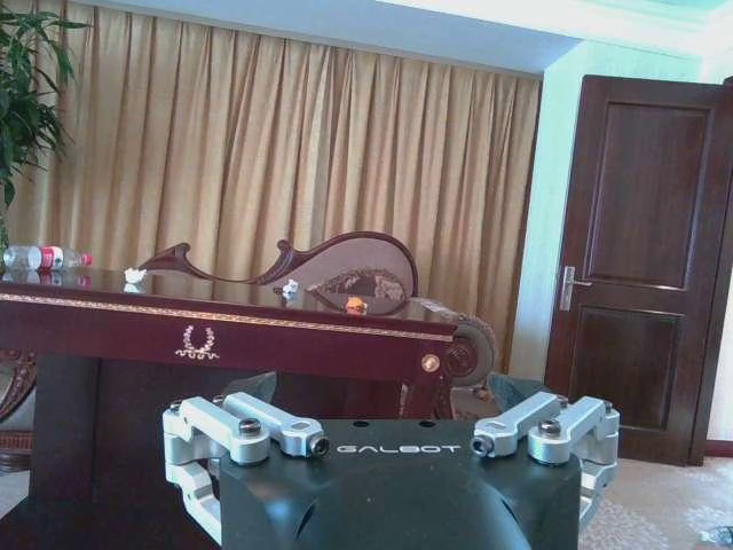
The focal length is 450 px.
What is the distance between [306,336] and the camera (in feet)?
3.385

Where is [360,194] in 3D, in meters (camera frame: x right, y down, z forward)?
(-0.012, -0.593, 3.200)

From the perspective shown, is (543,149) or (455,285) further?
(455,285)

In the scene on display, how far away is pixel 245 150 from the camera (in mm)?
3073

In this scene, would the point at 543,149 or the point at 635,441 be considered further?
the point at 543,149

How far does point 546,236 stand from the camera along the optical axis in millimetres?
2625

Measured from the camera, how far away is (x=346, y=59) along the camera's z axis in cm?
313.1

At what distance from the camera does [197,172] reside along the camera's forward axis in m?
3.032

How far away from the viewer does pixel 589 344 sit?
7.934 ft

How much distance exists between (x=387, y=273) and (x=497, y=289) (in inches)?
50.84

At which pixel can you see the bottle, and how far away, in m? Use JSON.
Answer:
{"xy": [45, 258], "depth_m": 1.177}

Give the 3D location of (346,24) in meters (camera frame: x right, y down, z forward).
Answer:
(-0.094, -1.534, 2.706)

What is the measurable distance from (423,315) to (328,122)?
7.607ft

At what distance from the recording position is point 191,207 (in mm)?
3044

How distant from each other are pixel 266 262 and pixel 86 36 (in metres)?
1.857

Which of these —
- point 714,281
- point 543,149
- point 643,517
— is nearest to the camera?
point 643,517

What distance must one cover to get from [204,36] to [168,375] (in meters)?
2.520

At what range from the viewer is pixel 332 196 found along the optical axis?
317.0 cm
